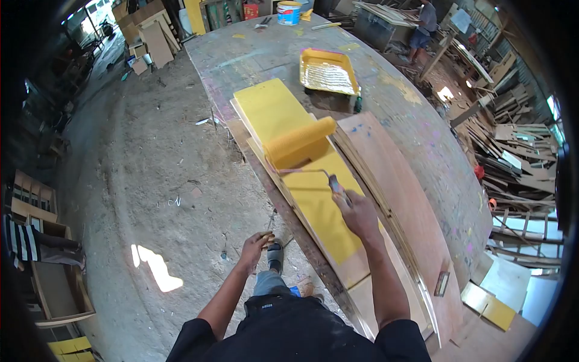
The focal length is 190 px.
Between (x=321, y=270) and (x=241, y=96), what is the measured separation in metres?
0.69

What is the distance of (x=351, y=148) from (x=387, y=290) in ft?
1.70

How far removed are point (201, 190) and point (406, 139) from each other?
154.8 centimetres

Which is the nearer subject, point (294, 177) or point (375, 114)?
point (294, 177)

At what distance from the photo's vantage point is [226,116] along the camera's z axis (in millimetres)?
742

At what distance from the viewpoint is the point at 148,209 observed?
4.514ft

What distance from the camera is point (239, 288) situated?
444 mm

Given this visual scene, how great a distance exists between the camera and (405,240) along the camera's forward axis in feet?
1.90

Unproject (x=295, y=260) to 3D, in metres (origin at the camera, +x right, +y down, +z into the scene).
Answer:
(0.062, 0.553, 1.354)

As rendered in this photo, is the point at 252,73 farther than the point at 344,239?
Yes

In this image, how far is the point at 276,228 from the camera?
4.537 ft

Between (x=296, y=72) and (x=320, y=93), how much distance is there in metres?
0.20

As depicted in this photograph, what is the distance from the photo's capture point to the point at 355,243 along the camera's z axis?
486 mm

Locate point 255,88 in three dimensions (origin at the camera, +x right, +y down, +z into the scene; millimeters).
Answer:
(-125, -389, 640)

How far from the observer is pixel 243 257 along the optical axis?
0.49 metres

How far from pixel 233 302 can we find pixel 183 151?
1590 millimetres

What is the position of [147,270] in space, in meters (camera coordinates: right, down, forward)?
(-1.249, 0.735, 1.191)

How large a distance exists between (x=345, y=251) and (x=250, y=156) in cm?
46.6

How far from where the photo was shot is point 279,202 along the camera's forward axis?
0.64m

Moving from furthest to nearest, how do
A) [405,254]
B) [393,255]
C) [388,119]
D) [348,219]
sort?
[388,119], [405,254], [393,255], [348,219]

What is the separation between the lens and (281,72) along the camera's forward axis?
0.84 meters

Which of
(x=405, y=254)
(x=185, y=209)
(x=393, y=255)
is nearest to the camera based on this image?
(x=393, y=255)

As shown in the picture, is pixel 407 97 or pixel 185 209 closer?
pixel 407 97
